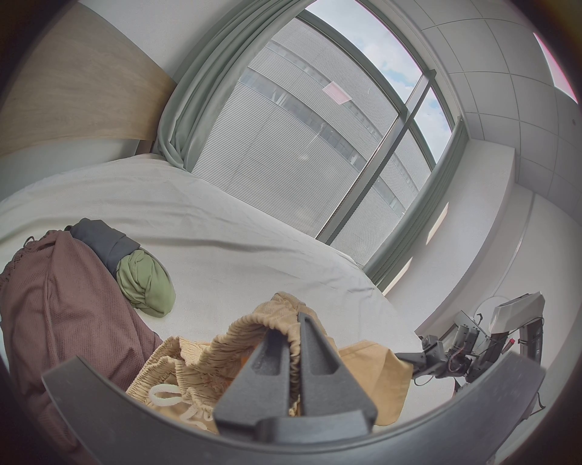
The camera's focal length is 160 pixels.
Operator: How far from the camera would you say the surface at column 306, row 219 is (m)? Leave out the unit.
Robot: 1.47
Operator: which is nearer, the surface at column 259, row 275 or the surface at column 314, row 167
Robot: surface at column 259, row 275
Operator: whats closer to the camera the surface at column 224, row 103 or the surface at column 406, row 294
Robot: surface at column 224, row 103
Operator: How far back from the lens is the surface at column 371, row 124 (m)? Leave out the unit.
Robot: 1.21
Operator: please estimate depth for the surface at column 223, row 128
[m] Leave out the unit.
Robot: 0.95
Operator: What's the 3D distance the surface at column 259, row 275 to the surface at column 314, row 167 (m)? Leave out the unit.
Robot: 1.10
